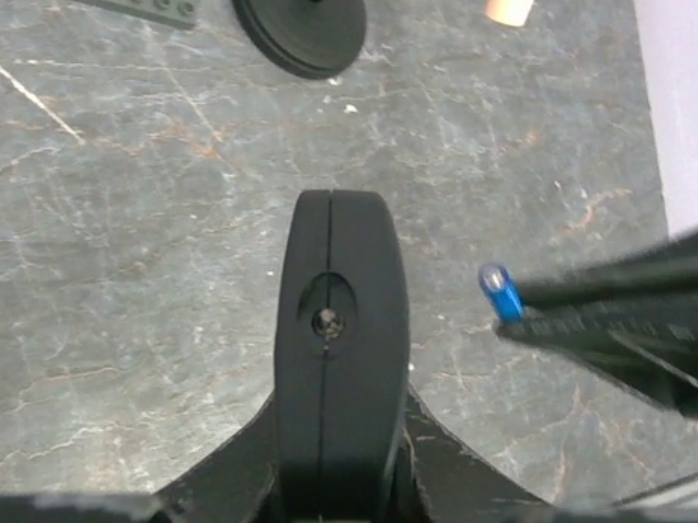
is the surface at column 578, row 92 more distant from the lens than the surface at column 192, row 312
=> Yep
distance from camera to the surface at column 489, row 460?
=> Roughly 53.1 cm
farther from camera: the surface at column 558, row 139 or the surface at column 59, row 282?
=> The surface at column 558, row 139
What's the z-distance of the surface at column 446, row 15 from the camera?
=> Roughly 60.5 cm
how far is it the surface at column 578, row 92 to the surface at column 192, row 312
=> Roughly 52.8 cm
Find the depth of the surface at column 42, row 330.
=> Roughly 34.0 cm
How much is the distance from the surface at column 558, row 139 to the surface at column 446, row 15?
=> Roughly 18.1 cm
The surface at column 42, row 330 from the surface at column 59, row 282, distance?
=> Roughly 2.8 cm
